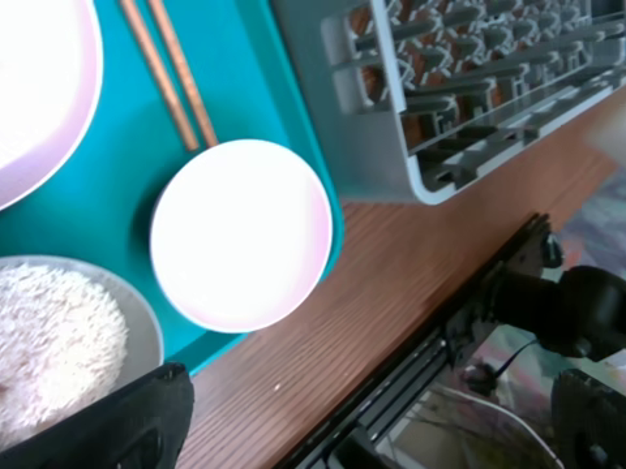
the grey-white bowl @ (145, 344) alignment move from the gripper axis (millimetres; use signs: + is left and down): +131, +91
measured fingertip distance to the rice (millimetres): 221
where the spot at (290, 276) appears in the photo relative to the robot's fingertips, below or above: above
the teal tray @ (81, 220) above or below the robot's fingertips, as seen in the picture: above
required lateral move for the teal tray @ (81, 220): left
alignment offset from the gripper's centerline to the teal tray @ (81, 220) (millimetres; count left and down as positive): +168, +27
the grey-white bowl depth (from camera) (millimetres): 242
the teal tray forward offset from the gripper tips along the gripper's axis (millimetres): 150
